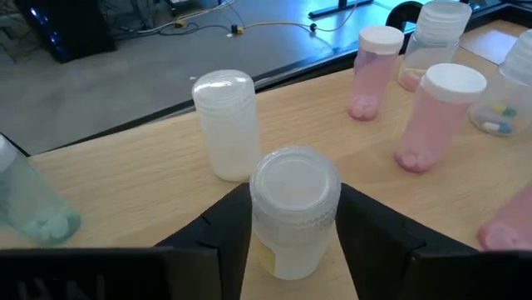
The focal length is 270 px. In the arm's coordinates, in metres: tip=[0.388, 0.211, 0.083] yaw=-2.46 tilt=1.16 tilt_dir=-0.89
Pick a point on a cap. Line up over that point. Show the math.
Cap: pixel (262, 204)
Spot straight below the gripper: (293, 199)
Error right in the picture ~ -0.012 m
Error up in the picture ~ -0.013 m
Picture right, in the arm's axes = (cos(yaw), sin(yaw)) = (cos(-2.46), sin(-2.46)) = (-0.777, -0.630)
Picture up, in the arm's axes = (-sin(yaw), cos(yaw)) = (0.630, -0.777)
Move = error right * picture right + error up * picture up = -0.012 * (-0.777, -0.630) + (-0.013) * (0.630, -0.777) = (0.001, 0.018) m
Goal = tip + move = (0.388, 0.211) + (0.001, 0.018) = (0.389, 0.229) m
Distance to move = sqrt(0.001**2 + 0.018**2) = 0.018 m
Lined up already (within 0.02 m)? 0.018 < 0.02, so yes
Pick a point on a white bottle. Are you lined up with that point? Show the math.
White bottle: pixel (224, 125)
Spot straight below the gripper: (293, 199)
Error right in the picture ~ -0.033 m
Error up in the picture ~ 0.043 m
Picture right, in the arm's axes = (cos(yaw), sin(yaw)) = (cos(-2.46), sin(-2.46)) = (-0.777, -0.630)
Picture up, in the arm's axes = (-sin(yaw), cos(yaw)) = (0.630, -0.777)
Move = error right * picture right + error up * picture up = -0.033 * (-0.777, -0.630) + 0.043 * (0.630, -0.777) = (0.053, -0.013) m
Goal = tip + move = (0.388, 0.211) + (0.053, -0.013) = (0.441, 0.198) m
Distance to move = sqrt(0.053**2 + (-0.013)**2) = 0.055 m
Lined up (within 0.02 m)? 0.055 >= 0.02, so no
